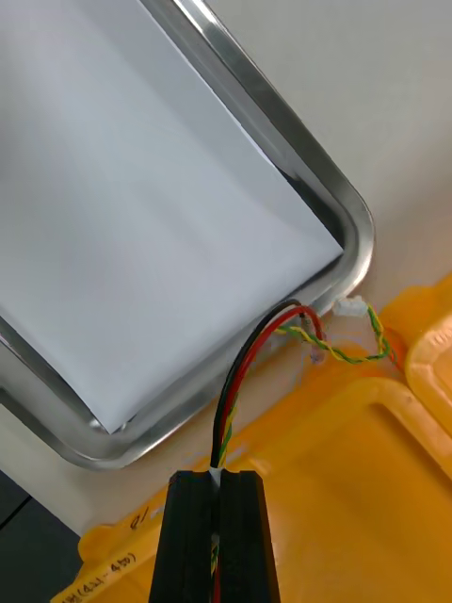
how far away is the point at column 350, row 117 from the point at column 384, row 536
Measure in m. Number only. -> 0.312
quick check: the point at column 206, row 178 or the point at column 295, row 463 closer to cam? -> point at column 206, row 178
The point at column 277, row 545 or the point at column 350, row 117: which one is nearer the camera? -> point at column 350, row 117
Let me know the depth of the point at column 278, row 130. Measure in m. Number only. -> 0.196
Between the point at column 384, row 536 and the point at column 196, row 179, which is nearer the lens? -> point at column 196, row 179
what is distance between the point at column 196, row 179 and the point at column 206, row 178
Measure in m. Number only. -> 0.006
